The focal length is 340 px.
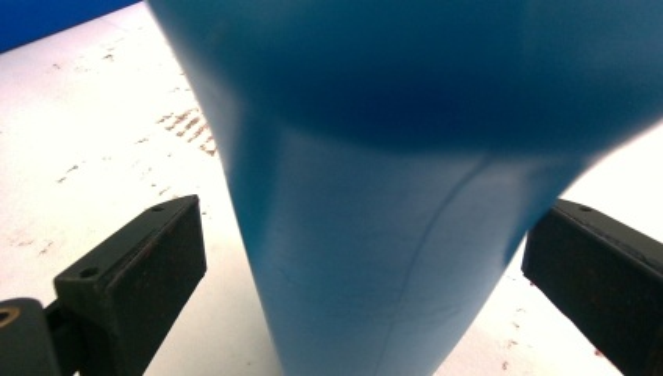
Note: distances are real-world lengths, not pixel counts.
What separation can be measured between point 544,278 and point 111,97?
309 mm

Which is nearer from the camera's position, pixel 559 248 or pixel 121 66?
pixel 559 248

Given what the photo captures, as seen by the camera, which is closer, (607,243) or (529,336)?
(607,243)

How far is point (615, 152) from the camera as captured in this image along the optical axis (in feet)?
0.807

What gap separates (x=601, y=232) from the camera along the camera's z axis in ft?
0.244

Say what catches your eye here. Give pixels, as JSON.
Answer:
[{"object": "bottle", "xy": [374, 195]}]

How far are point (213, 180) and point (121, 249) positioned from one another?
0.506 feet

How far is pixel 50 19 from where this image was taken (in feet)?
1.066

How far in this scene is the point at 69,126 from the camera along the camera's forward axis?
0.810 feet

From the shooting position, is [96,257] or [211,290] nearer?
[96,257]

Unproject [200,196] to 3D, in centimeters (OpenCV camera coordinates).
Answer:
(-7.9, 0.5, 20.8)

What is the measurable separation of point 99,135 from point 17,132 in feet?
0.187

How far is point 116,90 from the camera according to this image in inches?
10.90

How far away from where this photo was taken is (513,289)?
0.174m

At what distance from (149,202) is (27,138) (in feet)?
0.385

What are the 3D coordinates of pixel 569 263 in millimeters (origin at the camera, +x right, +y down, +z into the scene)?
(57, 18, 80)

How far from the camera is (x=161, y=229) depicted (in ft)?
0.245

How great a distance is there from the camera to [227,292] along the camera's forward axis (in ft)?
0.555
